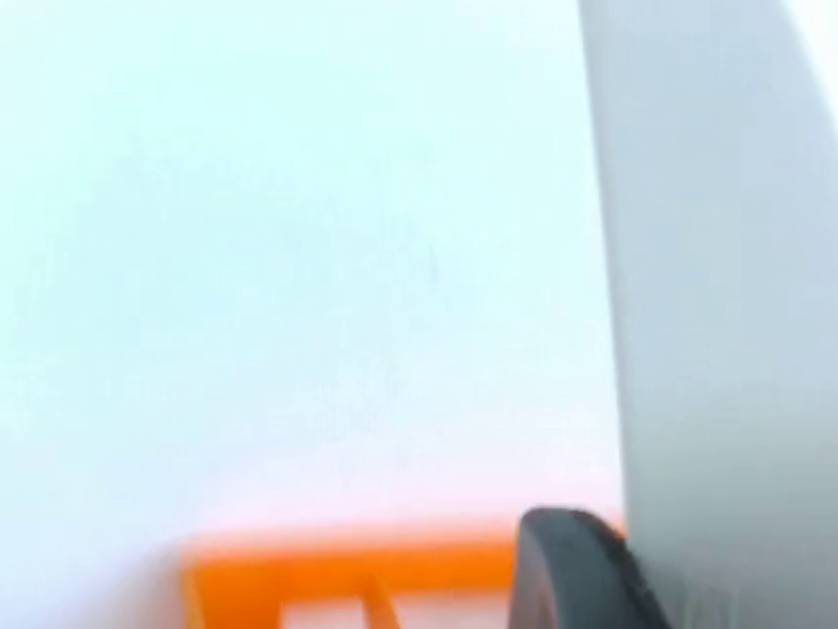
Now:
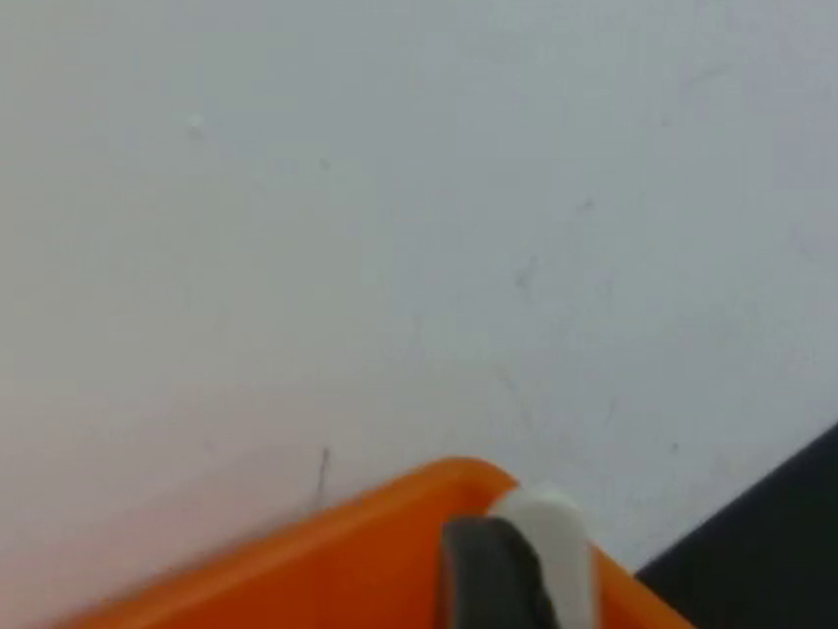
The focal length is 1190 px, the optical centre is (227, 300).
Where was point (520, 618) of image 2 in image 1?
on the gripper
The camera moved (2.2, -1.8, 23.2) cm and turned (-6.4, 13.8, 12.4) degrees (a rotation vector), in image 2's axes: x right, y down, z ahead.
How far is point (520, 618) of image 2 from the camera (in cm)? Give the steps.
In image 1: it moves with the camera, so can't triangulate
Depth by eye: about 8.8 cm
